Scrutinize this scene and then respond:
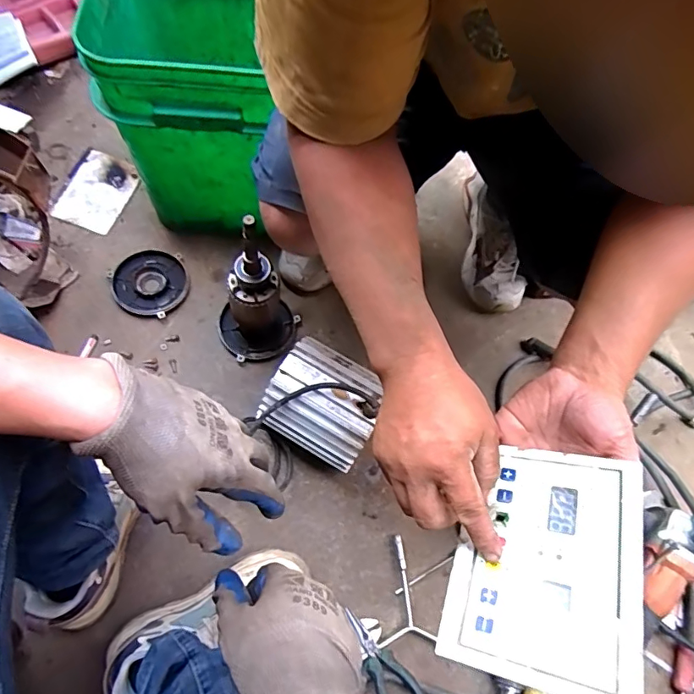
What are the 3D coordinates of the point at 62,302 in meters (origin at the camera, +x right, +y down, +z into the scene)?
(-0.471, -0.071, 0.771)

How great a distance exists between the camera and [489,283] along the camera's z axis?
87.1cm

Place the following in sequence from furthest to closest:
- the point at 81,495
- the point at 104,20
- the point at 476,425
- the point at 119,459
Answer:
the point at 104,20, the point at 81,495, the point at 476,425, the point at 119,459

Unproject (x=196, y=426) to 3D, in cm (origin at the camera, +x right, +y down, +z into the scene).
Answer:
(-9.4, 5.1, 29.2)

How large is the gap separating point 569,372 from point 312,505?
1.434 feet

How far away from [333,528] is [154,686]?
0.326 m

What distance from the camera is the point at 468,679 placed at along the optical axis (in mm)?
662

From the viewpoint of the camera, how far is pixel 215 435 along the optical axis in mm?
299

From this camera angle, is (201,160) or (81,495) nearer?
(81,495)

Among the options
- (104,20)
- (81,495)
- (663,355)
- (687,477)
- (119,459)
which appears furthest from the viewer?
(663,355)

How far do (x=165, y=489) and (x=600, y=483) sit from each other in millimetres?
317

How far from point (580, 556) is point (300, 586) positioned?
0.201 m

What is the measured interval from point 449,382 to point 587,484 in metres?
0.136

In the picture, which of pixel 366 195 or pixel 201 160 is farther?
pixel 201 160

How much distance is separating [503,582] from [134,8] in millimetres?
911

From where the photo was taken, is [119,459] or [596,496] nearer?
[119,459]

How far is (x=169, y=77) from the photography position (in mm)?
583

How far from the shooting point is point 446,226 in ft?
3.195

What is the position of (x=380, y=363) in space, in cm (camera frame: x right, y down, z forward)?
(2.5, 1.5, 38.5)

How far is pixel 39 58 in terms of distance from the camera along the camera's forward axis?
0.954 meters

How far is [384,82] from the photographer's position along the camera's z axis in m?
0.346

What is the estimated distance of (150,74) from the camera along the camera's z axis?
22.77 inches

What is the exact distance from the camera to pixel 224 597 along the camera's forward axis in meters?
0.321
